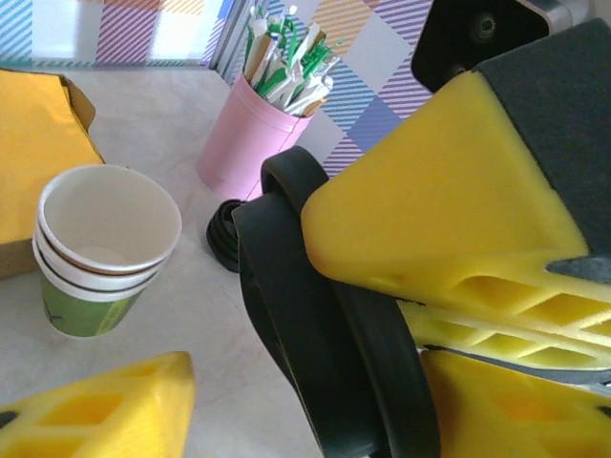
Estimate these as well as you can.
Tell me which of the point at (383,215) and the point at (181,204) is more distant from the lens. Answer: The more distant is the point at (181,204).
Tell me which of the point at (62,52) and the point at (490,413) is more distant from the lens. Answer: The more distant is the point at (62,52).
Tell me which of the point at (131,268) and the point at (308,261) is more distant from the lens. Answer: The more distant is the point at (131,268).
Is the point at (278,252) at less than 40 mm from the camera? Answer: Nope.
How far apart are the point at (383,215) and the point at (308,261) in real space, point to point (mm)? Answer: Around 23 mm, point to point.
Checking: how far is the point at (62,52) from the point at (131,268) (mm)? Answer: 459 mm or so.
